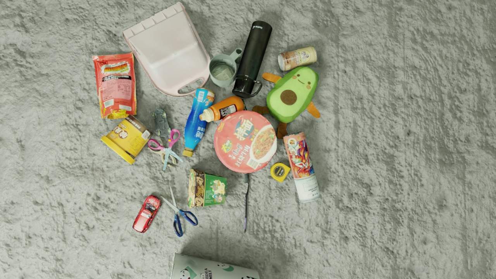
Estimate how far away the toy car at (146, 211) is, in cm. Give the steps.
Edge pixels: (155, 196), (137, 231)
Real size parallel to the image plane ≈ 12.4 cm
Apparent size = √((155 − 137)² + (231 − 196)²) = 39 px
Focal length ≈ 360 px
Distance from the camera = focal length × real size ÷ apparent size = 360 × 12.4 ÷ 39 = 114.5 cm
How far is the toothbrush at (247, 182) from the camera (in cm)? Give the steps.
Edge pixels: (246, 173), (245, 232)
Real size parallel to the image plane ≈ 18.7 cm
Apparent size = √((246 − 245)² + (232 − 173)²) = 59 px
Distance from the camera = focal length × real size ÷ apparent size = 360 × 18.7 ÷ 59 = 114.1 cm
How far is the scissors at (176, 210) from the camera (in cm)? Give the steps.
Edge pixels: (170, 187), (197, 225)
Real size parallel to the image plane ≈ 14.2 cm
Apparent size = √((197 − 170)² + (225 − 187)²) = 47 px
Distance from the camera = focal length × real size ÷ apparent size = 360 × 14.2 ÷ 47 = 108.8 cm
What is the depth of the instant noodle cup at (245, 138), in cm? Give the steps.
Edge pixels: (213, 142), (276, 142)
Real size parallel to the image plane ≈ 19.8 cm
Apparent size = 276 − 213 = 63 px
Distance from the camera = focal length × real size ÷ apparent size = 360 × 19.8 ÷ 63 = 113.1 cm
